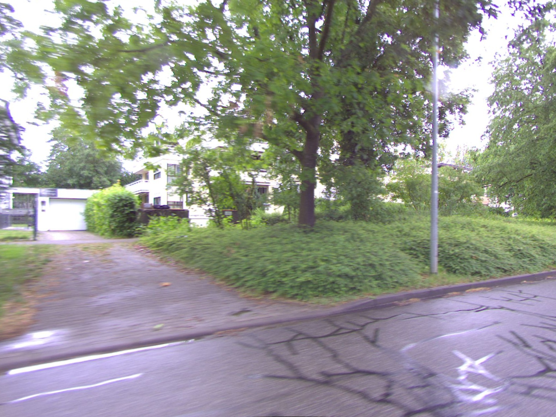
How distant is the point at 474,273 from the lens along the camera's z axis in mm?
8404

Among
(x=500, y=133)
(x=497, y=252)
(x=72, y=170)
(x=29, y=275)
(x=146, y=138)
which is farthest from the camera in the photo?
(x=72, y=170)

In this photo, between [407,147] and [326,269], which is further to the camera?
[407,147]

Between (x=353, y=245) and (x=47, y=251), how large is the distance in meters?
9.59

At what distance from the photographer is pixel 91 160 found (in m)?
45.8

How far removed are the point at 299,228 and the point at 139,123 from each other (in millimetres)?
4616

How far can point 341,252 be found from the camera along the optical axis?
24.3 feet

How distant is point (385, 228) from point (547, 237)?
6.38 metres

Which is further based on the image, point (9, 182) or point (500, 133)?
point (500, 133)

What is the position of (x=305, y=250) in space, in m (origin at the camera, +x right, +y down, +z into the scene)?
(0.59, 0.87, 7.35)

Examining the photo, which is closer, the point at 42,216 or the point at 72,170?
the point at 42,216

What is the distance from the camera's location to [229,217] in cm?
1932

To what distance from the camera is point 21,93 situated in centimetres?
414

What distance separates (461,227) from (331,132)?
499 centimetres

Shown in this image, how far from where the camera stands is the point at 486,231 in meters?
10.7

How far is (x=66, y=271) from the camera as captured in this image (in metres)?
8.39

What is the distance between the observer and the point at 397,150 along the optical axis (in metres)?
8.69

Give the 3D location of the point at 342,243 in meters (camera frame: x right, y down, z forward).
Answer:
(1.46, 0.77, 7.71)

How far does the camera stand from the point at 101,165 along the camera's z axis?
150 ft

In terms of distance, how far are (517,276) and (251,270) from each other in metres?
7.11

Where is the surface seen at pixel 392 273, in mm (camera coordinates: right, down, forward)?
(2415, 1308, 7077)

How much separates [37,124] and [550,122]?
71.3 feet

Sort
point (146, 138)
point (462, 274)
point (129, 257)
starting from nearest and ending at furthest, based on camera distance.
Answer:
1. point (462, 274)
2. point (129, 257)
3. point (146, 138)
